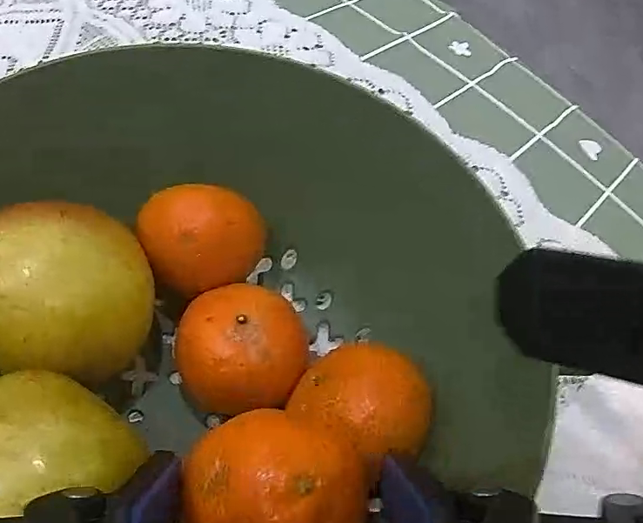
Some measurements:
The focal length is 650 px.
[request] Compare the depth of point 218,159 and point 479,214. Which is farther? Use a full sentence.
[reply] Checking point 218,159 against point 479,214, the farther from the camera turns out to be point 218,159.
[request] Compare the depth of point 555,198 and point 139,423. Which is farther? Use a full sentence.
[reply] Checking point 555,198 against point 139,423, the farther from the camera turns out to be point 555,198.
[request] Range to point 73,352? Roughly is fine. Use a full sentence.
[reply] As far as I can tell, point 73,352 is 18 centimeters from the camera.
